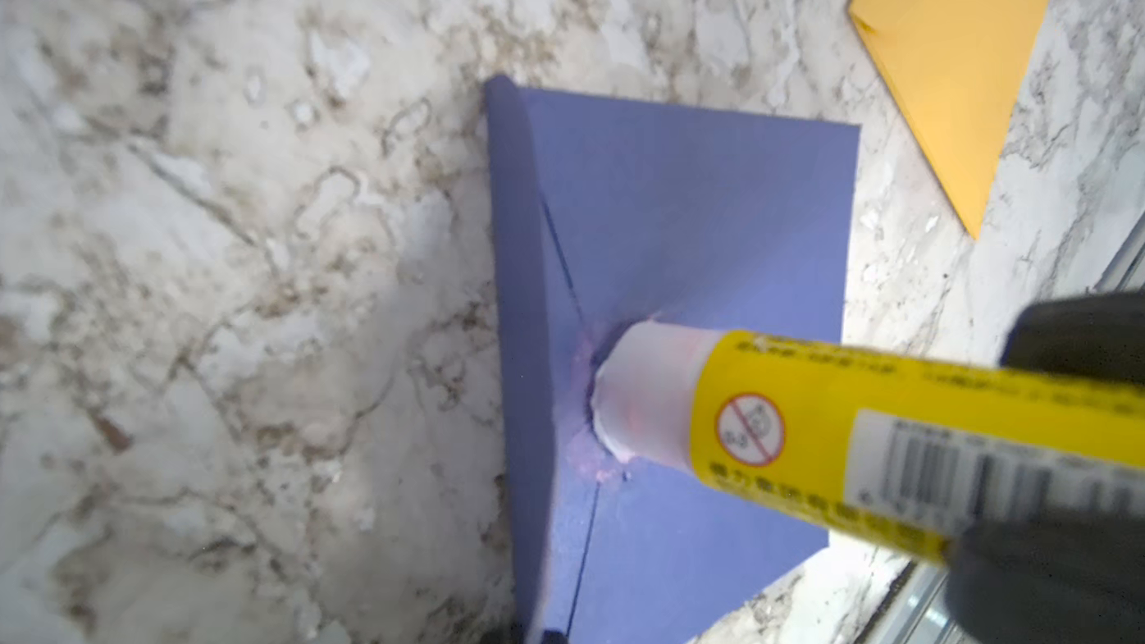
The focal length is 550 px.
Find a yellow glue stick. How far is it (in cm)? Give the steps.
Position in the image: (976, 445)
Opposite edges: (928, 558), (955, 365)
Size in the image = sqrt((955 - 928)**2 + (558 - 365)**2) = 195 px
Physical size ~ 2.0 cm
Distance = focal length * physical size / size in the image = 550 * 2.0 / 195 = 5.6 cm
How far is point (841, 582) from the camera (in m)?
0.17
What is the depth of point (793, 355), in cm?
7.1
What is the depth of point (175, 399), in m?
0.06
